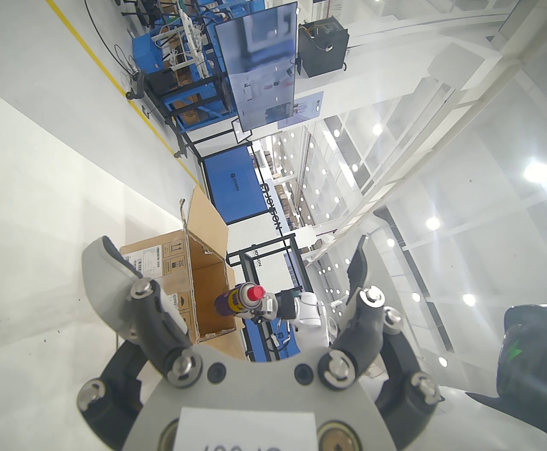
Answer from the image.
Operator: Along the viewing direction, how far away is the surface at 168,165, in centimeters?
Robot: 254.0 centimeters
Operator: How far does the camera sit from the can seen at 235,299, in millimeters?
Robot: 502 millimeters
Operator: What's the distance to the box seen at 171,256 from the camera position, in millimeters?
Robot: 432 millimeters
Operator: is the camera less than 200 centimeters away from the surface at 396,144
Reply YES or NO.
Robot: NO
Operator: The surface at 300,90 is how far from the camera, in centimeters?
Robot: 344.9 centimeters
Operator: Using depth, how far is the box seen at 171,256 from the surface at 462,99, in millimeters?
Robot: 6580 millimeters
